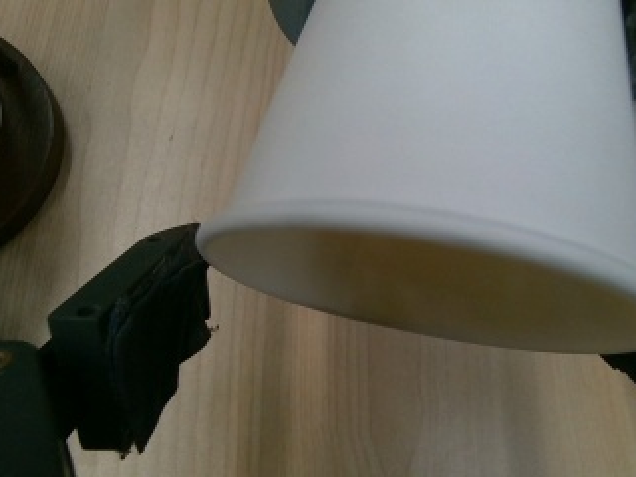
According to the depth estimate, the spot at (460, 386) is 0.172m from the camera.
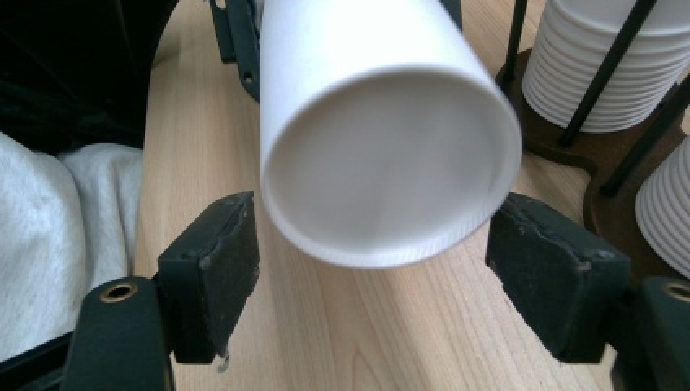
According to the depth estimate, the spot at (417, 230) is 0.103m from the camera.
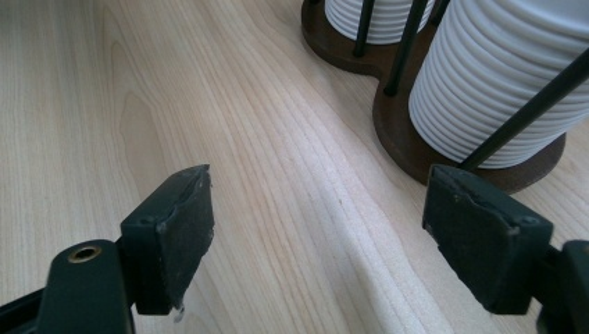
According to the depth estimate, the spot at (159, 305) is 0.066m from the camera.
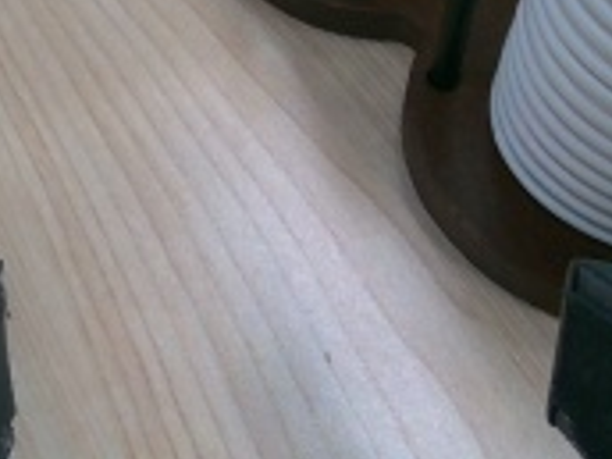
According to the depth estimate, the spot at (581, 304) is 0.093m from the camera.
